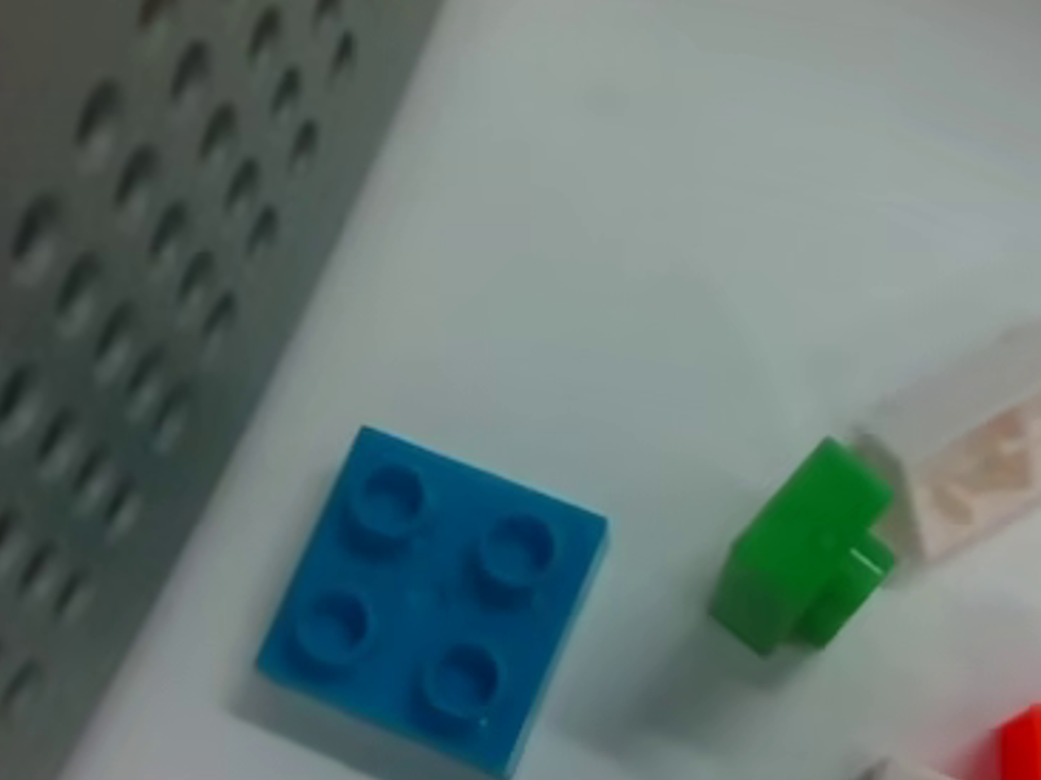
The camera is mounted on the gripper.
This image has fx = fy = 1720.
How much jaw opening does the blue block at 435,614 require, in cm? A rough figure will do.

approx. 3 centimetres

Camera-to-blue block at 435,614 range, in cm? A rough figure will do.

approx. 19 centimetres

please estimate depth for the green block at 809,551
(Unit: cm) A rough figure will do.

approx. 17 centimetres

